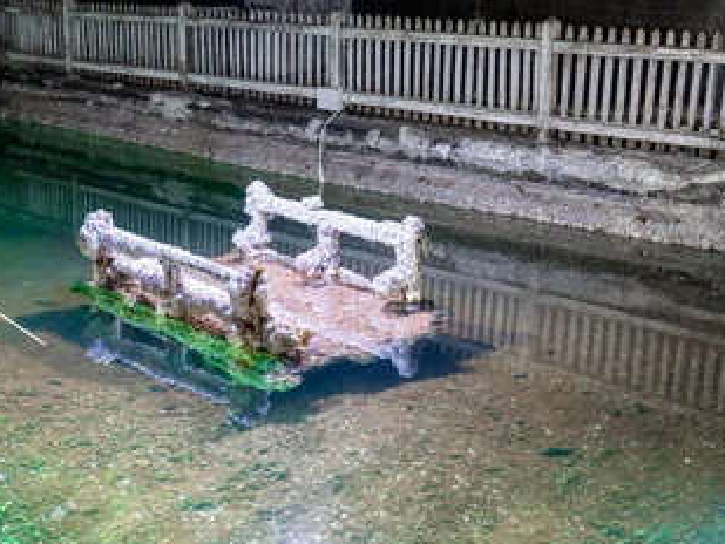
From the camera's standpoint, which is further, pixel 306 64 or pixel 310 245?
pixel 306 64

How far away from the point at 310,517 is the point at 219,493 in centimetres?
53

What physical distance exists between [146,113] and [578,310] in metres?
9.01

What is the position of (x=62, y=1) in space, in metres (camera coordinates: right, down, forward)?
(-5.47, -4.94, 16.65)

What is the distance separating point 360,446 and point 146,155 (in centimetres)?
942

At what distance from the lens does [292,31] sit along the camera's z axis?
43.0ft

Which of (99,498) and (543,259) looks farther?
(543,259)

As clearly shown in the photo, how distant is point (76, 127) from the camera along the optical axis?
51.3ft

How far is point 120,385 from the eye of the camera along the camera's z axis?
624cm

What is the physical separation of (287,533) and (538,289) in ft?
14.5

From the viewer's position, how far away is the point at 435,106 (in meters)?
11.7

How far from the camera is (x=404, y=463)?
5.40 meters

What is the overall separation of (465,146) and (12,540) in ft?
26.0

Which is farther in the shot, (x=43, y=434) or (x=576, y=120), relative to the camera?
(x=576, y=120)

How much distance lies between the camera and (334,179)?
1224 cm

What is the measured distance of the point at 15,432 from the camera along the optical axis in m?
5.56

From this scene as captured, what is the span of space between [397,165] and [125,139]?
5.30 m

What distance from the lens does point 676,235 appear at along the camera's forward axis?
9734 millimetres

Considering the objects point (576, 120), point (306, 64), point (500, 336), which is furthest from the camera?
point (306, 64)

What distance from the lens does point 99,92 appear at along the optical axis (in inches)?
616

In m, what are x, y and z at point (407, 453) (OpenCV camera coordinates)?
(0.26, 1.06, 5.51)

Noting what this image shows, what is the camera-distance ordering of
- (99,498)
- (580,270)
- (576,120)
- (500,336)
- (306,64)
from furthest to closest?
1. (306,64)
2. (576,120)
3. (580,270)
4. (500,336)
5. (99,498)

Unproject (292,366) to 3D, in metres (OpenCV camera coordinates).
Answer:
(-0.50, 0.67, 6.60)
